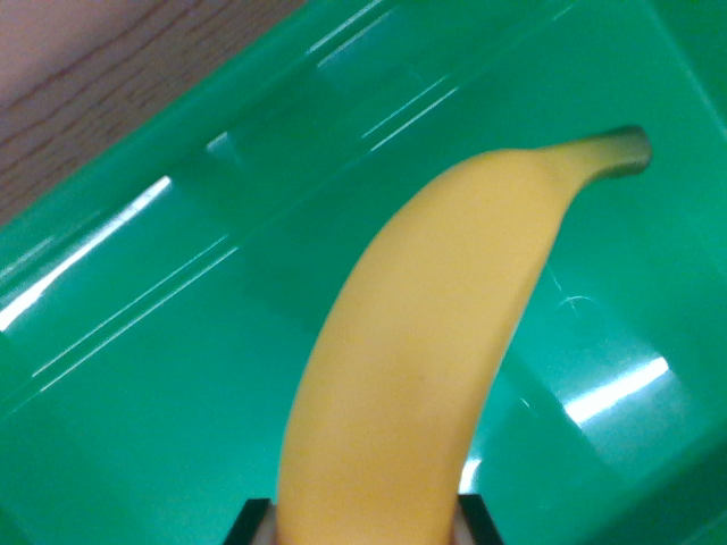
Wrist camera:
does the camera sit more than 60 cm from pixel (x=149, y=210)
no
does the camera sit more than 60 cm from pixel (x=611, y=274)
no
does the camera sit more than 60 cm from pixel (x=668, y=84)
no
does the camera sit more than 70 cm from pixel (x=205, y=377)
no
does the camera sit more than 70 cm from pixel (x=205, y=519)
no
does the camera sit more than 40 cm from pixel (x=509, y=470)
no
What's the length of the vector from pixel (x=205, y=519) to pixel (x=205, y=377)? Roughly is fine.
~6 cm
